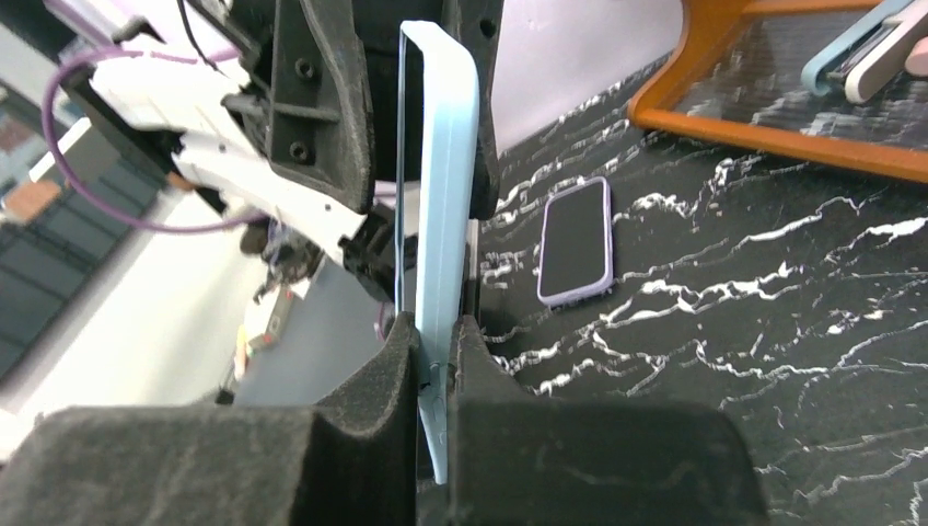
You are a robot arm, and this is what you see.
How far in front of the tool tip does the small lilac-edged phone sit along the approach axis, ignoring sideways offset (m)? Digits only.
0.217
Sideways, where's the lilac case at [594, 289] compared to the fingertips (m)? Digits only. Positive means right.
0.128
How far does the hand have to reach forward to get level with the lilac case (m)? Digits only.
0.177
